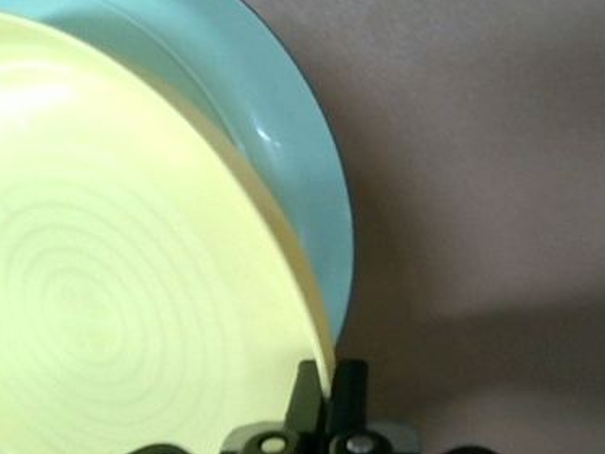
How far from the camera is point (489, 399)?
0.587 ft

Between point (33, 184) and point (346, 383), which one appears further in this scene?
point (33, 184)

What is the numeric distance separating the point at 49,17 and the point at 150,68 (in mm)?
39

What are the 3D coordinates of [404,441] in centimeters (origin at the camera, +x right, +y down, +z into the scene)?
(2.1, 4.4, 13.1)

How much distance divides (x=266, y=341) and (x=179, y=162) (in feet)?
0.173

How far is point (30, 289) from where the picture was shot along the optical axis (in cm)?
21.0

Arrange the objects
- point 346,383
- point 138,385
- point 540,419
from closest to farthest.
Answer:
point 346,383 < point 540,419 < point 138,385

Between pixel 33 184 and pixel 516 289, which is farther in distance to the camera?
pixel 33 184

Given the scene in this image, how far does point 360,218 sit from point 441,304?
0.109ft

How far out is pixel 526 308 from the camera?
0.167m

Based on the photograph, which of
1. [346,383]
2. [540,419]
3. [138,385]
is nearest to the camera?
[346,383]

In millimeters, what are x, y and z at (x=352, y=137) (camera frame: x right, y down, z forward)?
(14, -25, 173)

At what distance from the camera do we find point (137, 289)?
19.1 centimetres

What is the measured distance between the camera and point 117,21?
7.27 inches

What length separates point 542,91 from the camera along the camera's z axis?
14.9 centimetres

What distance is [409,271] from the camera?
0.582ft

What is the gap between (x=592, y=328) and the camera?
16.1 cm

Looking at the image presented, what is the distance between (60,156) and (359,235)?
8.7 centimetres

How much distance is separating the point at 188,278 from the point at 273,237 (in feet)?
0.139

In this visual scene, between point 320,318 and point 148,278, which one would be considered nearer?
point 320,318

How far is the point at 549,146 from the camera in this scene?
0.498 feet

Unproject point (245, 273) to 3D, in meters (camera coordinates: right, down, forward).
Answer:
(-0.014, 0.012, 0.170)

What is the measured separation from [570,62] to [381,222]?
0.066 m
